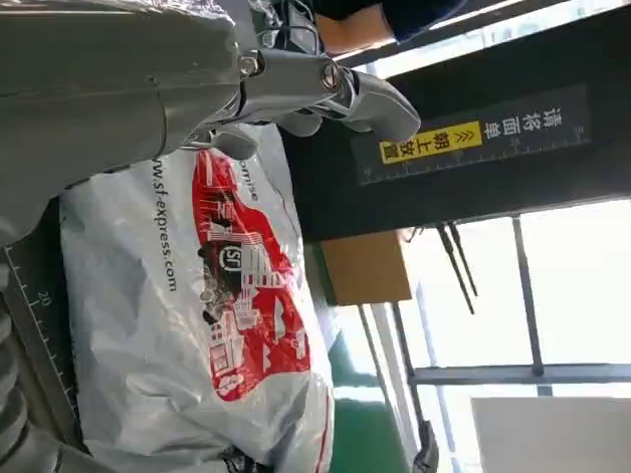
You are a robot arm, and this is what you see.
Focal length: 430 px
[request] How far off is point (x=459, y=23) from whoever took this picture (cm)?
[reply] Roughly 269.9 centimeters.
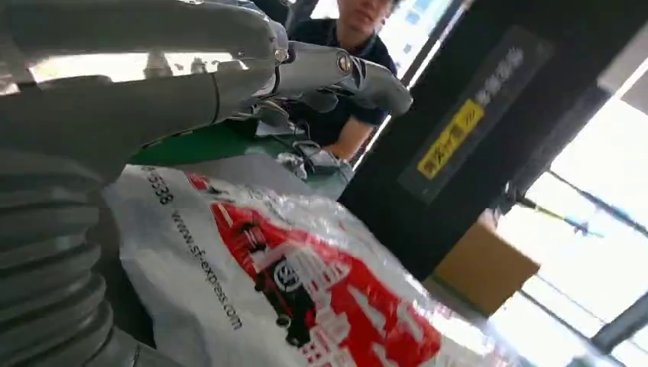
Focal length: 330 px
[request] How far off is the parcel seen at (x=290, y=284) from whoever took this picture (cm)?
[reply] Roughly 17.8 centimeters.
